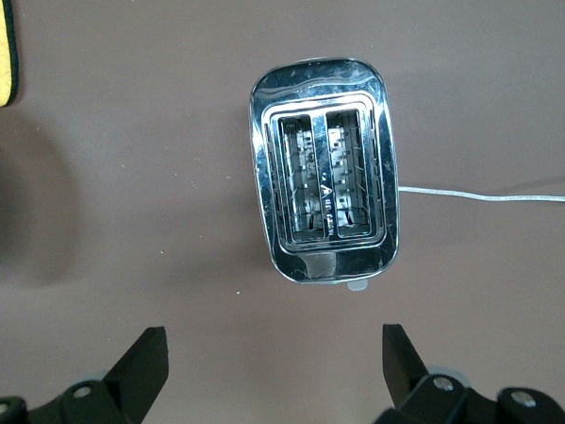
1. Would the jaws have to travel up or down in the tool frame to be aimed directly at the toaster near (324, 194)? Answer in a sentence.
For pointing at the toaster near (324, 194), the required vertical shift in the gripper's own frame is up.
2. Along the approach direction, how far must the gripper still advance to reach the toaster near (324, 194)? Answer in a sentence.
The fingertips would draw level with the toaster near (324, 194) after a forward move of 0.251 m.
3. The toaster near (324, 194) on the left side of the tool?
No.
